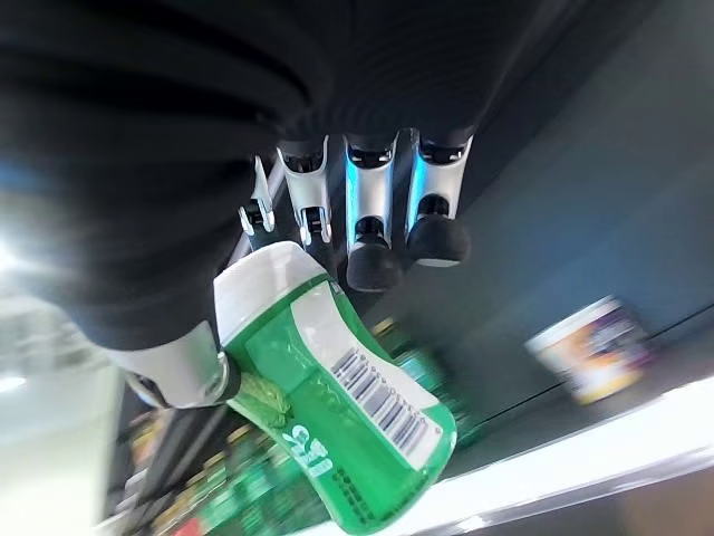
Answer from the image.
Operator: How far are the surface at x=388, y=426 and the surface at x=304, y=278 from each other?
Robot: 2.2 in
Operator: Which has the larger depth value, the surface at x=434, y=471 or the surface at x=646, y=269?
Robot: The surface at x=646, y=269
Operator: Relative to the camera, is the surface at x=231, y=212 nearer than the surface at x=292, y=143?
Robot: Yes
